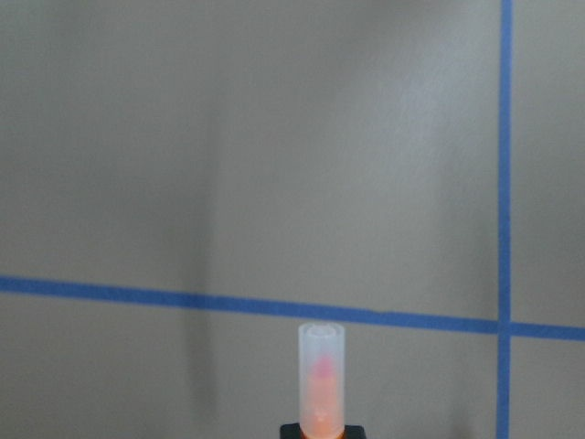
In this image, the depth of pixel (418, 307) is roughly 0.304m.
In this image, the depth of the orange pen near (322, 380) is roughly 0.139m.
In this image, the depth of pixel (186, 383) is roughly 0.278m.
